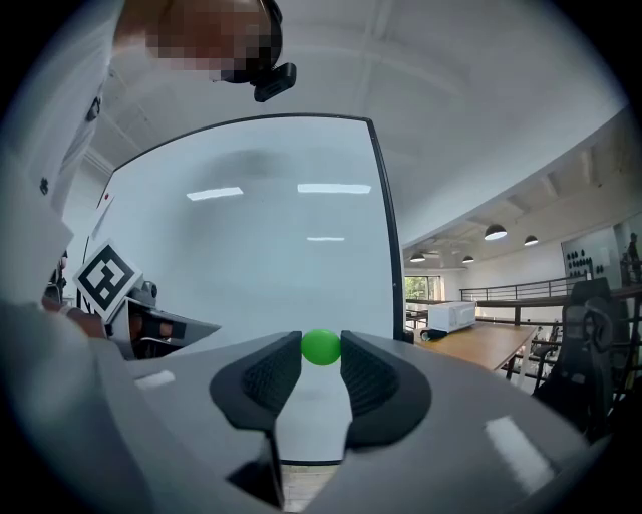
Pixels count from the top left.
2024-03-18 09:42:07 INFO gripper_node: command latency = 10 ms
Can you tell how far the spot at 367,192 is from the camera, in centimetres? Approximately 31.2cm
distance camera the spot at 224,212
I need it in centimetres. Approximately 27.0cm
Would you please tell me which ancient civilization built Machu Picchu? Machu Picchu was built by the Inca civilization.
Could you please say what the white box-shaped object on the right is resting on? It is resting on a wooden table.
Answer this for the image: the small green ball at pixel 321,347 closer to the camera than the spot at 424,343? Yes
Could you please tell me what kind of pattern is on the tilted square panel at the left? A black and white blocky marker pattern
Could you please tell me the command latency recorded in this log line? 10 ms
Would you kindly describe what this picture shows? A fisheye view shows a dark two-jawed gripper with a green ball at its tips in front of a large whiteboard, with a person whose face is blurred at the top and an open room with a table and chairs to the right.
